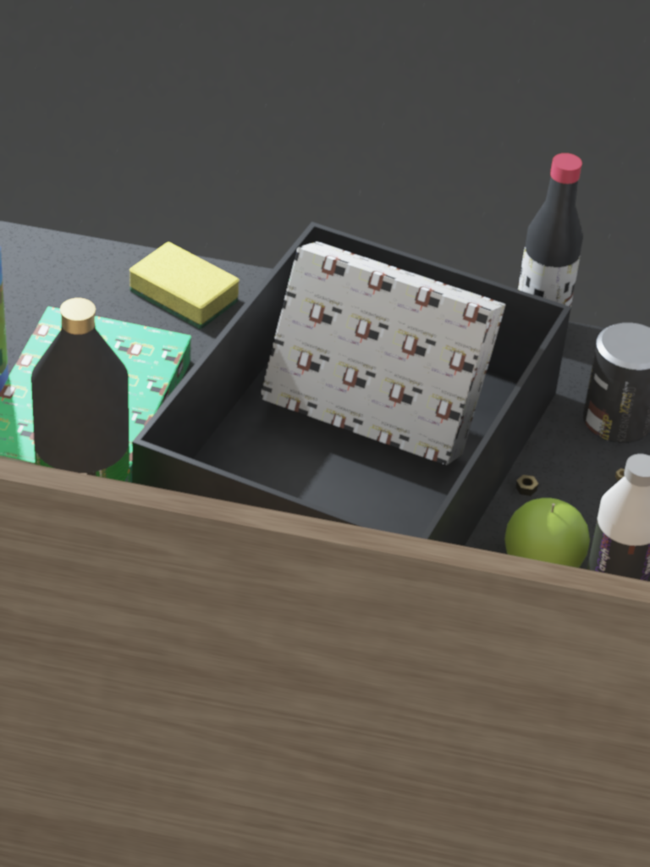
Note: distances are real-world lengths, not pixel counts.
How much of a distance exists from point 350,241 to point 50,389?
1.669ft

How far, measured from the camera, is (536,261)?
2.21 metres

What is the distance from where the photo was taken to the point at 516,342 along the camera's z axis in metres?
2.20

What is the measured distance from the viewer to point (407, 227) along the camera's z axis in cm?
387.2

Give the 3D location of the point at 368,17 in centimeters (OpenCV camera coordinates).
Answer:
(9.4, -89.3, 442.1)

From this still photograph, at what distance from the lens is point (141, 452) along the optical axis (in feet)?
6.43

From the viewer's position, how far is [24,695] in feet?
5.29

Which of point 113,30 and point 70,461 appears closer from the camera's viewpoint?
point 70,461

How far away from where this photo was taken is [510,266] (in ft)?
12.47

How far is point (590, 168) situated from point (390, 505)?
2.10 m

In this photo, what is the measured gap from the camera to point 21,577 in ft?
4.99

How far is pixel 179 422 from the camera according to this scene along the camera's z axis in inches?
80.48

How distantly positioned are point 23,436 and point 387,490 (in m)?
0.37

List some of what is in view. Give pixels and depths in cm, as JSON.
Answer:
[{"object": "nut", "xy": [528, 482], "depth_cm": 211.6}, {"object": "bottle", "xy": [625, 525], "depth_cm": 189.7}]

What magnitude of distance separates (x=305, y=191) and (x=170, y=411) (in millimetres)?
1980

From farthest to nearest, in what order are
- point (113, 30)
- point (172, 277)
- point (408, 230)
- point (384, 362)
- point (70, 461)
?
point (113, 30), point (408, 230), point (172, 277), point (384, 362), point (70, 461)

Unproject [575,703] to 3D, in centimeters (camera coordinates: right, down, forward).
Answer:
(18.1, 19.4, 148.4)

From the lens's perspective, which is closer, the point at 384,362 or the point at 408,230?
the point at 384,362
